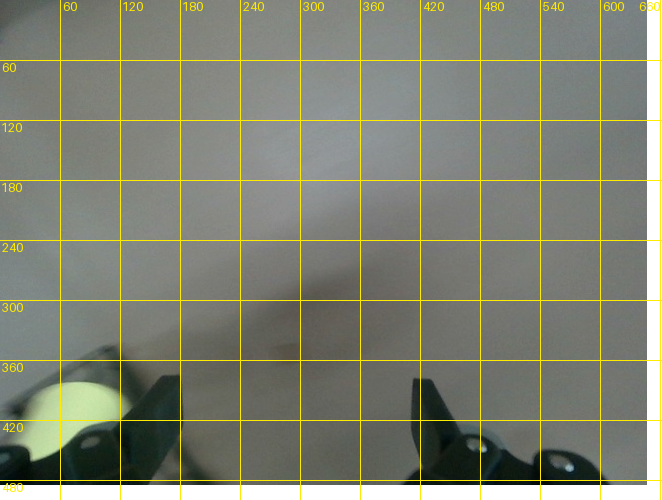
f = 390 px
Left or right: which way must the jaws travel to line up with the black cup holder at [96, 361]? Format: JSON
{"value": "left"}
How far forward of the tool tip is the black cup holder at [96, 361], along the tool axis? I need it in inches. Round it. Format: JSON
{"value_in": 10}
